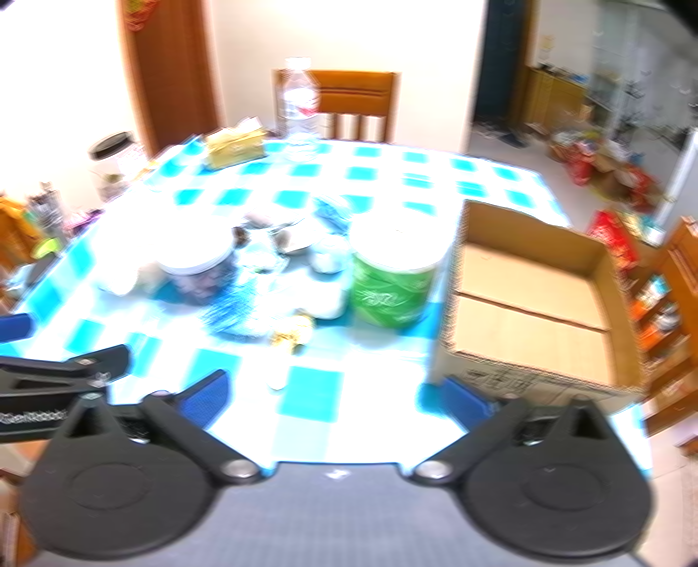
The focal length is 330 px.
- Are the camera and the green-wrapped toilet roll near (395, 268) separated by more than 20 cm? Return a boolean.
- true
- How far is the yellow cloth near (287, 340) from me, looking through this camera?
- approx. 32.9 cm
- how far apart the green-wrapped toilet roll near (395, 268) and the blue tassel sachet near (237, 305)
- approx. 17.6 cm
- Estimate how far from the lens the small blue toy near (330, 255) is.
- approx. 38.5 cm
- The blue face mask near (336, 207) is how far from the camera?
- approx. 45.1 cm
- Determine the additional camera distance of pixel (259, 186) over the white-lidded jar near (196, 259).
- approx. 22.8 cm
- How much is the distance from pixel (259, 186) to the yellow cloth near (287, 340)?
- approx. 35.8 cm
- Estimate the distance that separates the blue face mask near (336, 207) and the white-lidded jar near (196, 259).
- approx. 21.0 cm
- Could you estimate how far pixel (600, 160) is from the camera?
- approx. 200.1 cm
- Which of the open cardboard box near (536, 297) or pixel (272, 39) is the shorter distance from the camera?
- the open cardboard box near (536, 297)
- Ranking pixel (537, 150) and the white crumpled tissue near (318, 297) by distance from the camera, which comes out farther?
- pixel (537, 150)
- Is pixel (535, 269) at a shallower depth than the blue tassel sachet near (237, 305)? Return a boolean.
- false
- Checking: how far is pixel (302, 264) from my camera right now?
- approx. 42.7 cm
